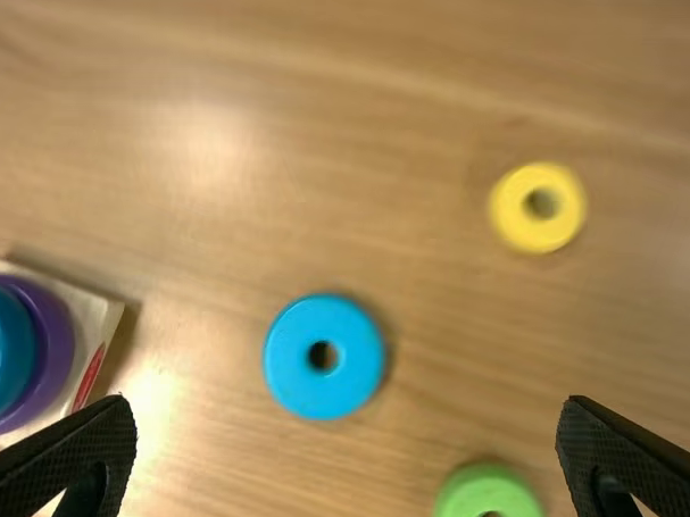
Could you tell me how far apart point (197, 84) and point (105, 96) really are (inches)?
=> Around 2.2 inches
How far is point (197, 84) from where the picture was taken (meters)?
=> Around 0.262 meters
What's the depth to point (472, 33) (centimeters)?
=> Around 26.4 centimeters
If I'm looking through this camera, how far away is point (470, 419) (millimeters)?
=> Around 231 millimeters
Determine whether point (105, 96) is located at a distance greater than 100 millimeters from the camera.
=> Yep
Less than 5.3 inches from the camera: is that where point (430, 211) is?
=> Nope
